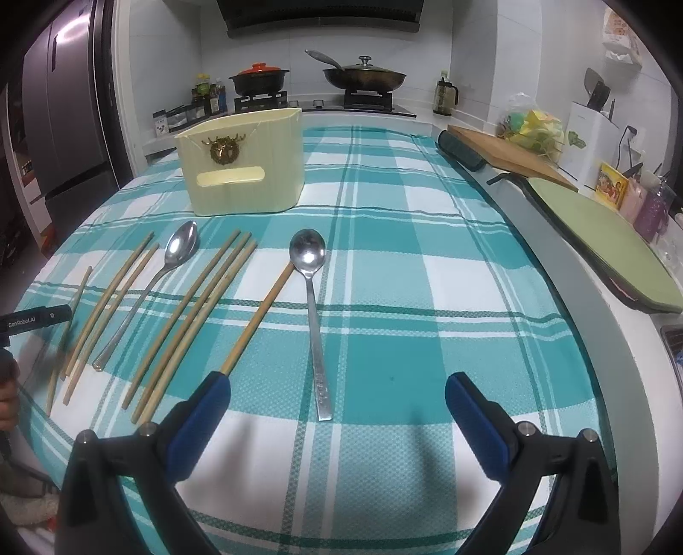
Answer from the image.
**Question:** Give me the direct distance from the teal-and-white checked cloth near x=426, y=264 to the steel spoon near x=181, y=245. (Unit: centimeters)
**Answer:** about 26.7 cm

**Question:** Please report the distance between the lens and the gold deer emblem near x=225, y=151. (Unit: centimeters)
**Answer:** about 25.4 cm

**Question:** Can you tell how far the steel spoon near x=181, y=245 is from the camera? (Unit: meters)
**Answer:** about 0.255 m

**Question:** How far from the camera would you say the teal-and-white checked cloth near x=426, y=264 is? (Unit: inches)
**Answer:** about 10.0 in

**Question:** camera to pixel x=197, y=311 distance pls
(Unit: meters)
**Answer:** about 0.210 m

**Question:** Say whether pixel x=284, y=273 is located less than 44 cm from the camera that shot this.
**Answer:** yes

